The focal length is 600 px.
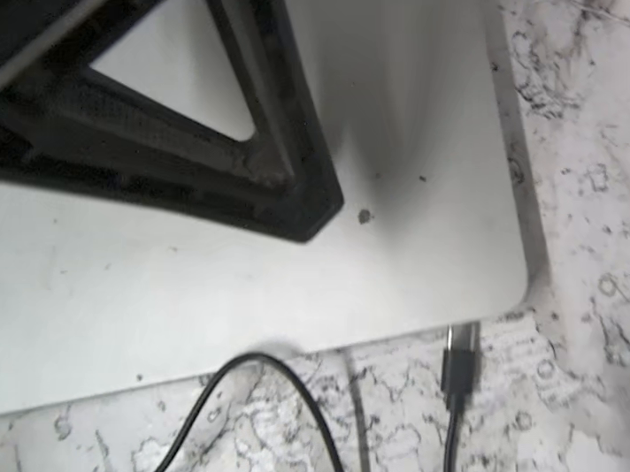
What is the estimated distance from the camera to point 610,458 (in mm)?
161

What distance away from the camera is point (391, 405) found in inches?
7.23

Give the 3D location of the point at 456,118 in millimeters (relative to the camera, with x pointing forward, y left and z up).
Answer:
(180, -44, 34)

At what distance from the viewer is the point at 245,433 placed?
197mm

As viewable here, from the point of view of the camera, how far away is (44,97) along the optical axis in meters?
0.109

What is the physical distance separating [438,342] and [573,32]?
0.343 feet

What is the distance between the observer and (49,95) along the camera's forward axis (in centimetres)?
11.0

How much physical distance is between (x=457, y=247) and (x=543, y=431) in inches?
2.28

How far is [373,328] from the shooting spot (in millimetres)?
178

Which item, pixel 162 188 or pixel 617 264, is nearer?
pixel 162 188

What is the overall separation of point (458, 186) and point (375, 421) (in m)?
0.071

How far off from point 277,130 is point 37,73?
0.043 metres

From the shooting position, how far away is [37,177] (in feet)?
0.381

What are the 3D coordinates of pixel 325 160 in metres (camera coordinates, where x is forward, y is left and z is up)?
(0.140, -0.004, 0.016)

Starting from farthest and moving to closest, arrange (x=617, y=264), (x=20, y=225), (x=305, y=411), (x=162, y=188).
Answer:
(x=20, y=225) → (x=305, y=411) → (x=617, y=264) → (x=162, y=188)

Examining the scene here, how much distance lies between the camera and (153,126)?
0.422 ft
